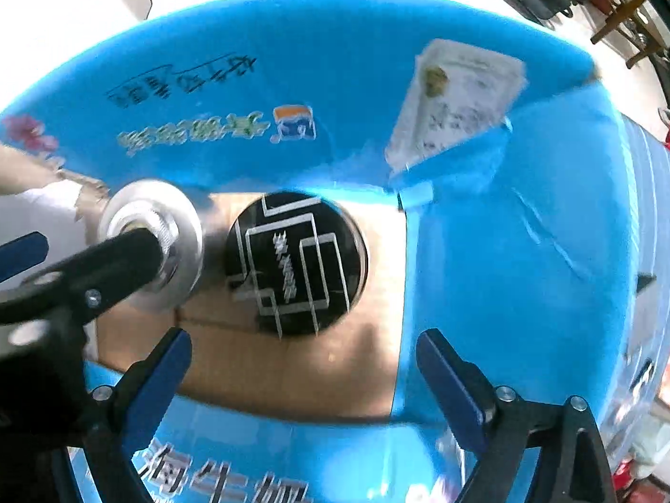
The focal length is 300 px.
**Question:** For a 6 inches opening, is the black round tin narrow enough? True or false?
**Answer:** True.

